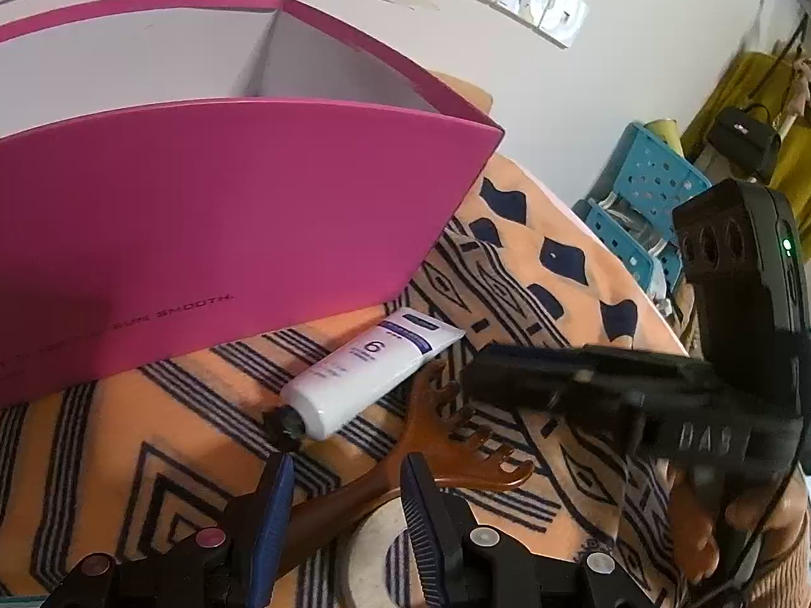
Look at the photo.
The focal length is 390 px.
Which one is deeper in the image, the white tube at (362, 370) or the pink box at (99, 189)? The white tube.
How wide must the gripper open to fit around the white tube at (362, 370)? Roughly 25 mm.
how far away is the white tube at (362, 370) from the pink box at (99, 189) Roughly 108 mm.
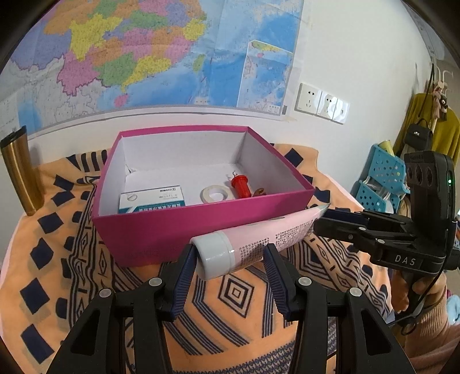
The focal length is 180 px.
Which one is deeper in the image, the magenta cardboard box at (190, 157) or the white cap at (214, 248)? The magenta cardboard box.
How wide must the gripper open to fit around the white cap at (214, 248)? Roughly 22 mm.
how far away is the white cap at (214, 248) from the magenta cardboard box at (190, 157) Roughly 328 mm.
